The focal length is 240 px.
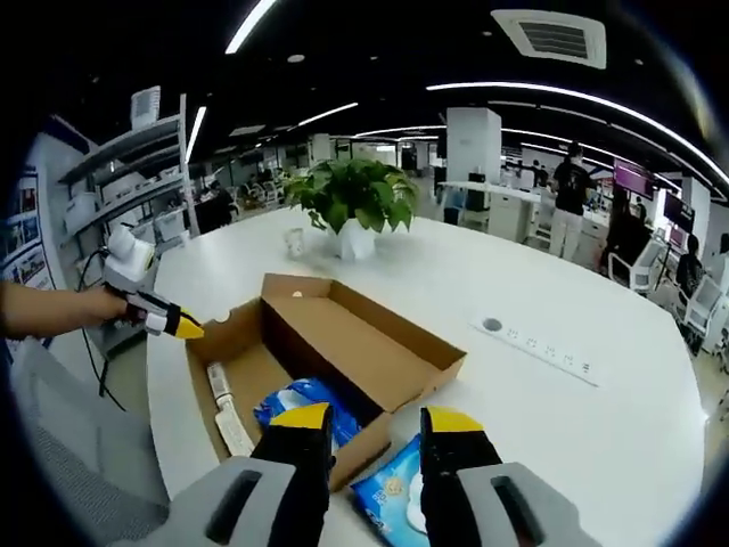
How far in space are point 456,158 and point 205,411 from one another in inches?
231.26

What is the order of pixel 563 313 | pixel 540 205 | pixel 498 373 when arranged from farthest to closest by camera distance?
pixel 540 205 > pixel 563 313 > pixel 498 373

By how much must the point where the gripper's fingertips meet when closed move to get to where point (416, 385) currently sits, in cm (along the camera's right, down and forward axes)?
(3.6, 4.8, 12.9)

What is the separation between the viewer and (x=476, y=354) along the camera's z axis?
0.36 meters

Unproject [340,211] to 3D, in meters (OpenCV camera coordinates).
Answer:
(-0.081, -0.194, 0.538)

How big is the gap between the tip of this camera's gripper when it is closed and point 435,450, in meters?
0.06

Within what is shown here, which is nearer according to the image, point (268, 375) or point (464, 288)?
point (268, 375)

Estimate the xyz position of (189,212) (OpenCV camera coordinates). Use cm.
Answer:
(-154.7, -68.4, 149.1)

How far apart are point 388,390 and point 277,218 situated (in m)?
1.40

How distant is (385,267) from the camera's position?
25.90 inches

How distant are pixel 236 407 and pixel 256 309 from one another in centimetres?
16.7

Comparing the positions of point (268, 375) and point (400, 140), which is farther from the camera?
point (400, 140)

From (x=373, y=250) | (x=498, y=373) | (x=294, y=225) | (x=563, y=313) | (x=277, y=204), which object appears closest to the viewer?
(x=498, y=373)

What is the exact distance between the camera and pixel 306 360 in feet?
0.95

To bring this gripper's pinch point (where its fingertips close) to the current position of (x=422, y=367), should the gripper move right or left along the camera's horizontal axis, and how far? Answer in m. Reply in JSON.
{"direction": "right", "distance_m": 0.053}

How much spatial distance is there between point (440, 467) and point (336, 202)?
601mm

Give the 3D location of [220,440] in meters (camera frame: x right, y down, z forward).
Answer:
(-0.158, 0.150, 0.176)

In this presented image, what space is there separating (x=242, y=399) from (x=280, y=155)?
6865 mm

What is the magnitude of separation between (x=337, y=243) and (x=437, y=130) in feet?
19.96

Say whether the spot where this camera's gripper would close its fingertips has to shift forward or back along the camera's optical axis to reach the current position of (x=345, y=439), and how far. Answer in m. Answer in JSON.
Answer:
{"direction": "forward", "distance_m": 0.071}

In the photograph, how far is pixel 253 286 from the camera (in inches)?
23.29

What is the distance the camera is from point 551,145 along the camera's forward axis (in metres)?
3.94

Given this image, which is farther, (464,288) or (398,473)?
(464,288)

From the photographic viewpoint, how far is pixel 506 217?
2.61m

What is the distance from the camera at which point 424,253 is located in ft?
2.42

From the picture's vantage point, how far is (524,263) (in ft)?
2.20

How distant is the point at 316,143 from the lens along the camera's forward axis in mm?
5317
